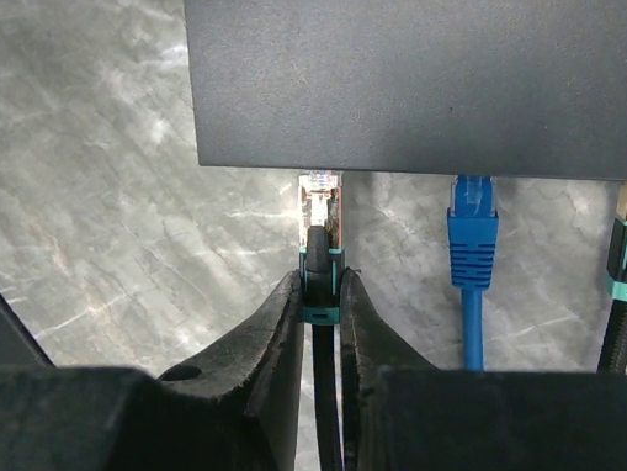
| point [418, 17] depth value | 0.10m. |
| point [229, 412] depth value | 0.05m. |
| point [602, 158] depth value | 0.10m. |
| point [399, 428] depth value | 0.03m. |
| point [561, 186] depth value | 0.13m. |
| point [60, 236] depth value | 0.18m. |
